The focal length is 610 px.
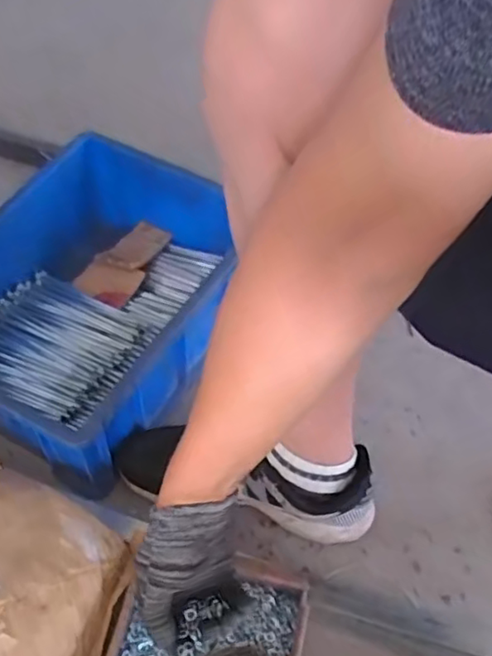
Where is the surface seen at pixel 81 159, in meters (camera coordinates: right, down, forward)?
(-0.220, -0.211, 0.855)

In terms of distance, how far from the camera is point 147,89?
5.128ft

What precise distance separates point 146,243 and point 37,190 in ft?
0.528

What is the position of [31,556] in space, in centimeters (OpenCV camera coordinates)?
(-21.2, 22.3, 55.7)

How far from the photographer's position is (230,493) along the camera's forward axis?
0.481 m

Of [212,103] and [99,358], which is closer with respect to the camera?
[212,103]

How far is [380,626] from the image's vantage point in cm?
61.8

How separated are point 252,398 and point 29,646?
336mm

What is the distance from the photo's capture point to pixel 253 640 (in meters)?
0.564

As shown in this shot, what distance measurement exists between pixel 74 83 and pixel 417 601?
1267 mm

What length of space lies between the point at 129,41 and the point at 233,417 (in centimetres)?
129.1

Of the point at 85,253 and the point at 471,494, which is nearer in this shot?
the point at 471,494

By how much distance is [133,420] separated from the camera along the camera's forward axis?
71.3 cm

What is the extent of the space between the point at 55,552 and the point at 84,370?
0.250 metres

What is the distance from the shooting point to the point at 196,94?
1.670 meters

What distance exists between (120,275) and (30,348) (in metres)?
0.160

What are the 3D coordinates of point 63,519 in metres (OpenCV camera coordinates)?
(-0.188, 0.195, 0.590)

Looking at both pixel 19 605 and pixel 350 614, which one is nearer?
pixel 19 605

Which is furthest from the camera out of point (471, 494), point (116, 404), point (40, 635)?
point (471, 494)

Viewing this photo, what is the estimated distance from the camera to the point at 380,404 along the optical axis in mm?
794

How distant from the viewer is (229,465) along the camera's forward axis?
0.449m

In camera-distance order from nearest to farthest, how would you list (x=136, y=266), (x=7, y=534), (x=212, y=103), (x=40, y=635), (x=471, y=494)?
1. (x=212, y=103)
2. (x=40, y=635)
3. (x=7, y=534)
4. (x=471, y=494)
5. (x=136, y=266)

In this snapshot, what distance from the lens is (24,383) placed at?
0.740m
